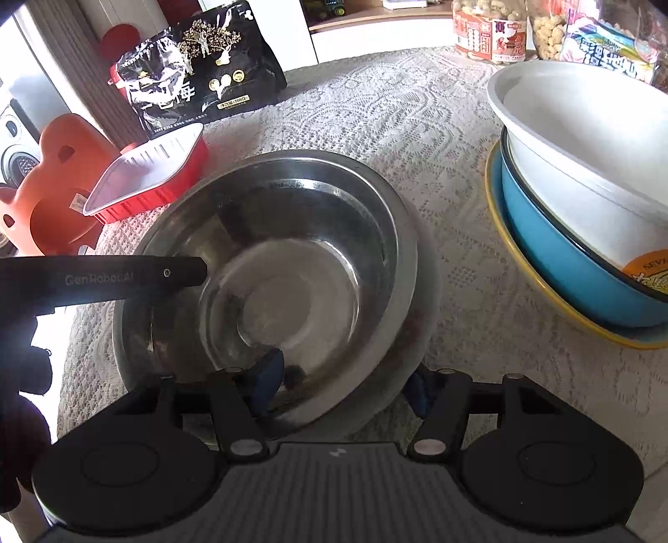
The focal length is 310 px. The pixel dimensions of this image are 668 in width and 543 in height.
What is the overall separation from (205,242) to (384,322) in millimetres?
126

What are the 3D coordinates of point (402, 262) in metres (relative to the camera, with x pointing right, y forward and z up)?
(0.023, 0.113, 0.007)

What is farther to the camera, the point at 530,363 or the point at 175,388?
the point at 530,363

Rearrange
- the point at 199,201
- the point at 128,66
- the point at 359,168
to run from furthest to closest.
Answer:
the point at 128,66 → the point at 199,201 → the point at 359,168

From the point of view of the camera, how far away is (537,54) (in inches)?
12.76

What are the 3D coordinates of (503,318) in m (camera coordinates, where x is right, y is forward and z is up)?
(0.098, 0.167, -0.022)

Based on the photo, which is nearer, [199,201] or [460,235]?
[199,201]

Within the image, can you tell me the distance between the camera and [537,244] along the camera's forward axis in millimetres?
109

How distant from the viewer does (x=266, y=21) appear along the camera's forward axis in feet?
3.496

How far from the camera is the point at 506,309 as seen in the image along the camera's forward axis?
0.169m

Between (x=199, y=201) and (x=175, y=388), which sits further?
(x=199, y=201)

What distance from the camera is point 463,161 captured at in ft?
0.777

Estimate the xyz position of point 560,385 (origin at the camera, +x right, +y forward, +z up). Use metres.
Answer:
(0.127, 0.138, -0.059)

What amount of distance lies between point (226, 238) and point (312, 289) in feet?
0.209

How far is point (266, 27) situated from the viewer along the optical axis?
43.20 inches

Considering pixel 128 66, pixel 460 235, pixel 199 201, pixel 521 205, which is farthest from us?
pixel 128 66

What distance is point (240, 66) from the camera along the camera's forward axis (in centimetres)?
31.3

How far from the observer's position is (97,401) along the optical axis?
190mm

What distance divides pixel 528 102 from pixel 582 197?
8.4cm

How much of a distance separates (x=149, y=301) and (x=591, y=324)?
21.0 centimetres

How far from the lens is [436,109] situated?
0.943 ft

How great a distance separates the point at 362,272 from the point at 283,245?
0.177ft

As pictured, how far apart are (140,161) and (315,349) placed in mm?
385
